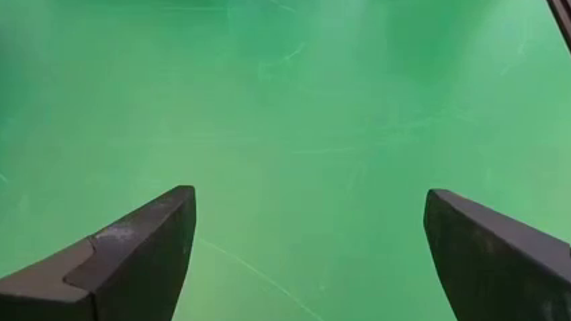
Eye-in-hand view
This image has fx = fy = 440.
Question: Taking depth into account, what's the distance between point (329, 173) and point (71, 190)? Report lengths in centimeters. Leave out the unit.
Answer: 13.9

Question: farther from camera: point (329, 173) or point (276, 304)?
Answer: point (329, 173)

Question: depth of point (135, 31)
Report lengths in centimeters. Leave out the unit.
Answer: 30.5

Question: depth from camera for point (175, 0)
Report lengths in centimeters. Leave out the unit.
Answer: 33.1

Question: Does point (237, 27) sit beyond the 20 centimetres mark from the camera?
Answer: Yes

